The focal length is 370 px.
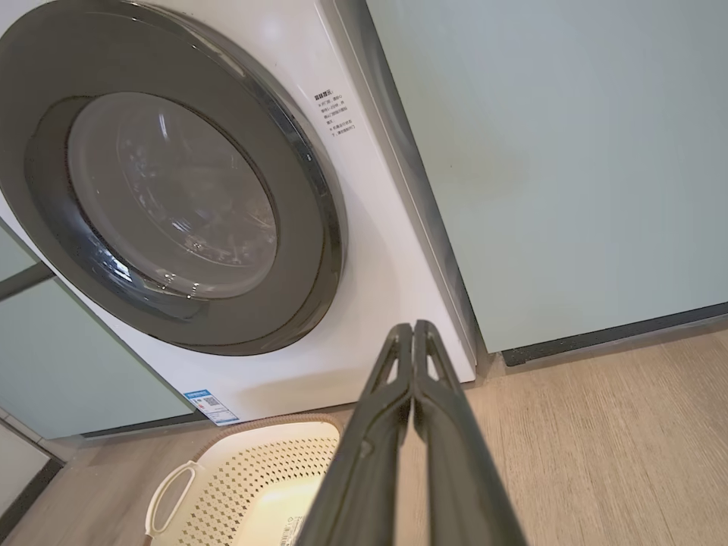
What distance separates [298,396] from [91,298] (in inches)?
15.17

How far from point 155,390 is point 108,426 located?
0.853 feet

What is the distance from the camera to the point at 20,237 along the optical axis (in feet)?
2.074

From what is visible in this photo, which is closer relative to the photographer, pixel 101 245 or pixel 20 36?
pixel 20 36

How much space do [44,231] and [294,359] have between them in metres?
0.414

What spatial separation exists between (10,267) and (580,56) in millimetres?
913

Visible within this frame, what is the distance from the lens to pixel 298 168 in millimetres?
430

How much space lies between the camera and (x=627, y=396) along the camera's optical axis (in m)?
0.523

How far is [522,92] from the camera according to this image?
38.2 centimetres

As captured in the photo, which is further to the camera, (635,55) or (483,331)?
(483,331)

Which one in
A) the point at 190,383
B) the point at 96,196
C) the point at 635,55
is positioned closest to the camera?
the point at 635,55

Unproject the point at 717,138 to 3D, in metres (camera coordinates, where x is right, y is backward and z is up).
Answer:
(0.406, -0.369, 0.156)

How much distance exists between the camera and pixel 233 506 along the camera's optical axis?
2.120 ft

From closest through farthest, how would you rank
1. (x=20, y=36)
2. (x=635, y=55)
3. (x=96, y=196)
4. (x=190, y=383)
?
(x=635, y=55)
(x=20, y=36)
(x=96, y=196)
(x=190, y=383)

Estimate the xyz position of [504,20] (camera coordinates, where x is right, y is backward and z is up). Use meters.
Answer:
(0.140, -0.349, 0.253)

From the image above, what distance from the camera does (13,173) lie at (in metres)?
0.524

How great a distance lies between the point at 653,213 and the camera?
1.408 ft

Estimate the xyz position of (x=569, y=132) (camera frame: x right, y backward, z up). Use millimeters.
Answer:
(234, -395, 161)

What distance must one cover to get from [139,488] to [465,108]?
1028mm

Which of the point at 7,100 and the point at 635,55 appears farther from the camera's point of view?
the point at 7,100

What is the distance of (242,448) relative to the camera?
0.643 m

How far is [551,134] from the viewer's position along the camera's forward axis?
0.399 m

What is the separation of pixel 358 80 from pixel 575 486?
577 millimetres
